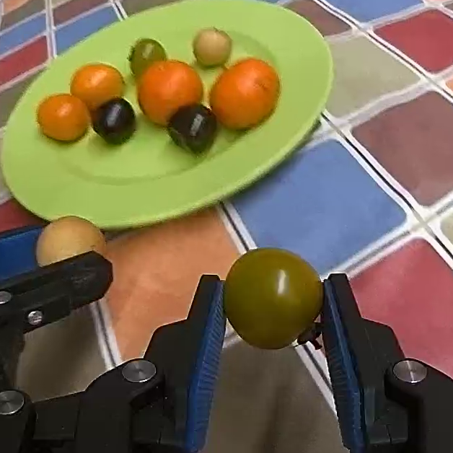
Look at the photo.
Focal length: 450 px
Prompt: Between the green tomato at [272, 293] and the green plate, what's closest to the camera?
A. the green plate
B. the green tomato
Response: B.

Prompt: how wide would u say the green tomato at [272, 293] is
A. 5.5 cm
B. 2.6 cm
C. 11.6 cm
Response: B.

